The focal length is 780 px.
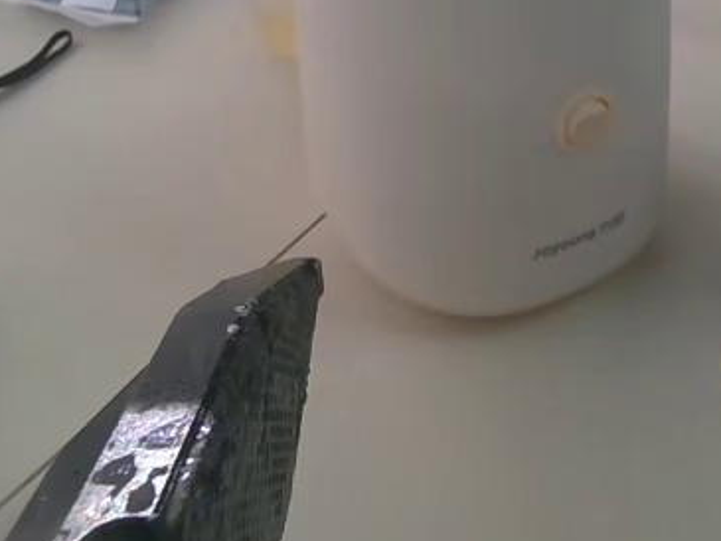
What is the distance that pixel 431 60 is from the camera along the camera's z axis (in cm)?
21.1

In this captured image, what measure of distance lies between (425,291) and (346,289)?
0.145 feet

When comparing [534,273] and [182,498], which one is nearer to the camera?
[182,498]

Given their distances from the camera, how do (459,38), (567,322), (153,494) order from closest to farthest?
(153,494)
(459,38)
(567,322)

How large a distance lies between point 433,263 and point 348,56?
0.072 meters

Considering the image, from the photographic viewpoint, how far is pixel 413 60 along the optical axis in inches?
8.39

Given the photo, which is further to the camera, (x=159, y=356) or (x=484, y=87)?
(x=484, y=87)

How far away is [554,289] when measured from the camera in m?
0.261

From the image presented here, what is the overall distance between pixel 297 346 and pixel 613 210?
0.182 metres

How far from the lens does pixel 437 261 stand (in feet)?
0.832

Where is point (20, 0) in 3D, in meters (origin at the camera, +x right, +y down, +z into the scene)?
(-0.205, -0.164, 0.490)

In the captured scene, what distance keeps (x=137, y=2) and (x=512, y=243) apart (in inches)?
12.50

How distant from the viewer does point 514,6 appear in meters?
0.199

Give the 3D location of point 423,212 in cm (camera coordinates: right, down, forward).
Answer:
(2.0, -1.8, 24.4)

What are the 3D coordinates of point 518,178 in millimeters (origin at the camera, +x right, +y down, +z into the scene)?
(47, -28, 230)

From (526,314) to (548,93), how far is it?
9.2 cm

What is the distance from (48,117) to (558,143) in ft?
0.962

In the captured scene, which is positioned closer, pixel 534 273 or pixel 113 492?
pixel 113 492

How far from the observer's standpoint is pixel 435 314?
284mm

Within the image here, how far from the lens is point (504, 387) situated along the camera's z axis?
0.260m

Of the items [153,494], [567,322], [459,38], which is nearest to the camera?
[153,494]

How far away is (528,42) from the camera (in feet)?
0.671

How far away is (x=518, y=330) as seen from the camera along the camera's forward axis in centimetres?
27.3
